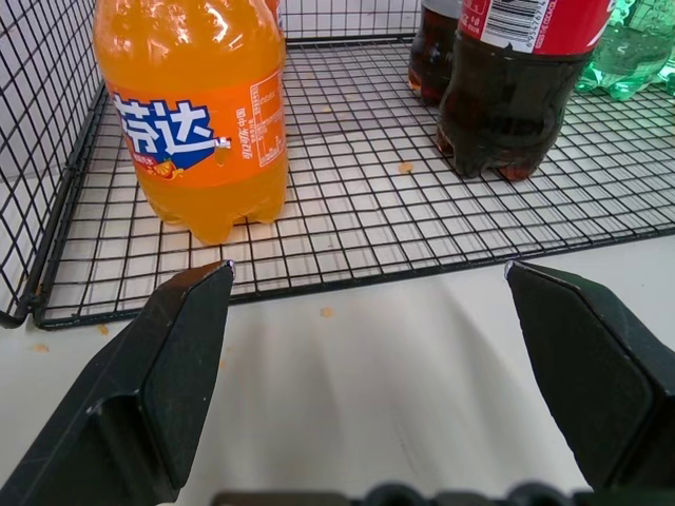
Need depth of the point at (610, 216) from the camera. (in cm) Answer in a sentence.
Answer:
The point at (610, 216) has a depth from the camera of 21.8 cm.
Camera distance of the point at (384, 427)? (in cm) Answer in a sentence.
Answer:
The distance between the lens and the point at (384, 427) is 13.4 cm.
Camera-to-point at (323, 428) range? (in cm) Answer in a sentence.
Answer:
Seen from the camera, the point at (323, 428) lies at a depth of 13.2 cm.
